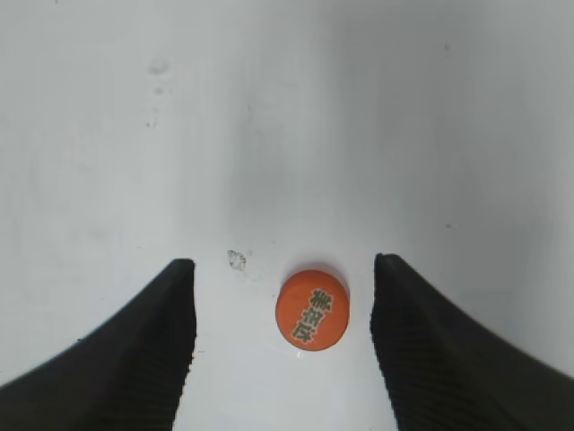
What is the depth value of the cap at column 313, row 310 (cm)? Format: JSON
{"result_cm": 16.5}
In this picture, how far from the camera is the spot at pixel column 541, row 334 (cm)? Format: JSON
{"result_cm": 16.9}
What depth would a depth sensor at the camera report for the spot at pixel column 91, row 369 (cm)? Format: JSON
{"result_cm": 7.1}
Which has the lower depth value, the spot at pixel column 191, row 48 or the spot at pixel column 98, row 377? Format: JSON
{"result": "spot at pixel column 98, row 377"}
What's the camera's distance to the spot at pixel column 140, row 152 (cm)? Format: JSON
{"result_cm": 17.8}
